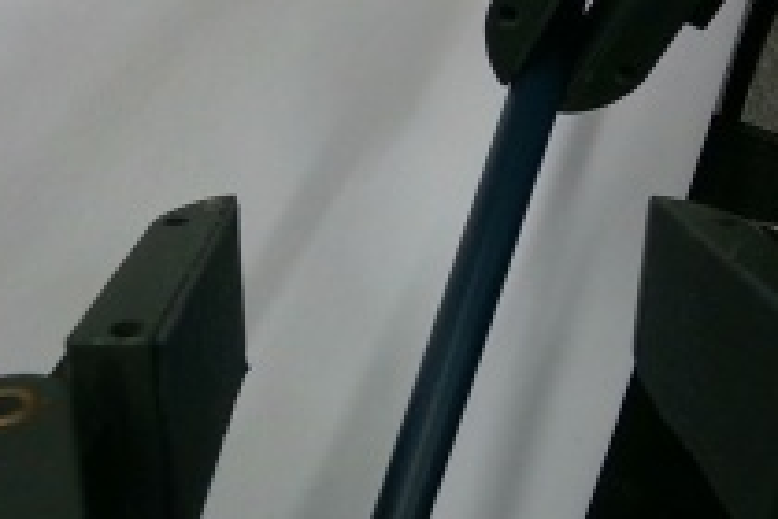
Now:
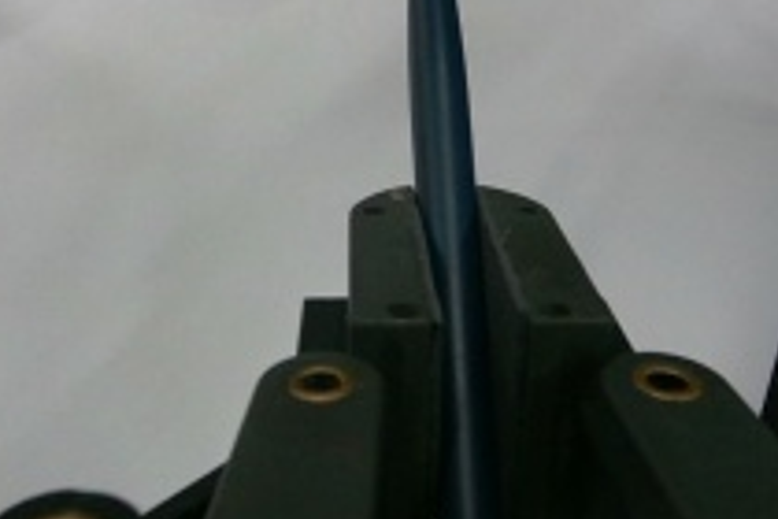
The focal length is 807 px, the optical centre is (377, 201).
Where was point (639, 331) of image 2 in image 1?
hidden
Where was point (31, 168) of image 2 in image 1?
out of view
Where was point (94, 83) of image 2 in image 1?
out of view
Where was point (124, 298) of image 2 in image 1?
out of view
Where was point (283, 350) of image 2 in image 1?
[158, 149]
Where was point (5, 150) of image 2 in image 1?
out of view
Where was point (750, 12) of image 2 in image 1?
out of view
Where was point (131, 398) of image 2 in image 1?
out of view
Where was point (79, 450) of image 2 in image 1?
out of view
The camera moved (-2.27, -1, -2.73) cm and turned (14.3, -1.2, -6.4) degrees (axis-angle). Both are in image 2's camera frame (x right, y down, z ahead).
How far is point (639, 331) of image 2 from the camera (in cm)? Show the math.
Match in image 1: hidden, so can't triangulate
Estimated depth: about 23.8 cm
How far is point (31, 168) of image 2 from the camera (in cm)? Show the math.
Match in image 1: out of view, so can't triangulate
Estimated depth: about 24.0 cm
